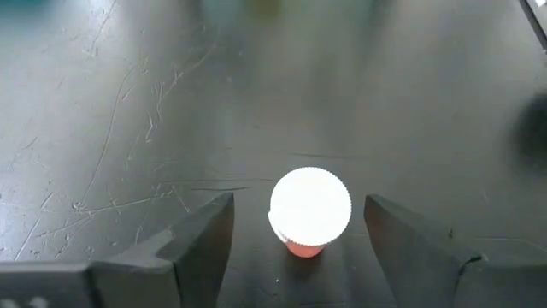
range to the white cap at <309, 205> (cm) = 9
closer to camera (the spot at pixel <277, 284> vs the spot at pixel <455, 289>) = spot at pixel <455, 289>
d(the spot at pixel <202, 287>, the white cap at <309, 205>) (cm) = 4
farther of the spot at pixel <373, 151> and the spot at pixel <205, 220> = spot at pixel <373, 151>
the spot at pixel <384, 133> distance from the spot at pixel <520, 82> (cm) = 11
